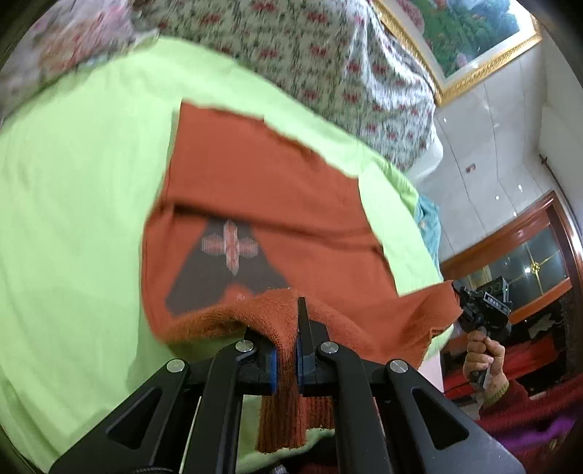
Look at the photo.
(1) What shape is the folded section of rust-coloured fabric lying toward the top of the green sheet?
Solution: Roughly a four-sided, slanted rectangle
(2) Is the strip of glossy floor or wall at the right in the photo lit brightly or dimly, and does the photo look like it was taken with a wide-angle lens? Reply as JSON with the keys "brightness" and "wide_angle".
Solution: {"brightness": "bright", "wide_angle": true}
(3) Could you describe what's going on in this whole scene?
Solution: Rust-coloured fabric is spread out on a pale green sheet, with a loose length of it draped up toward the camera and out to the right. Black gripper parts reach in from the bottom, and at the right a person's hand holds another black device near the end of the cloth. A floral-patterned fabric lies along the top, and a framed picture and some wood-framed glass can be seen off to the right.
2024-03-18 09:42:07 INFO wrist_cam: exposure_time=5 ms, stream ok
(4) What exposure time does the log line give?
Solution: The log line gives an exposure time of 5 ms.
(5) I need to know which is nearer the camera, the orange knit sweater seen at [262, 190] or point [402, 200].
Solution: The orange knit sweater seen at [262, 190]
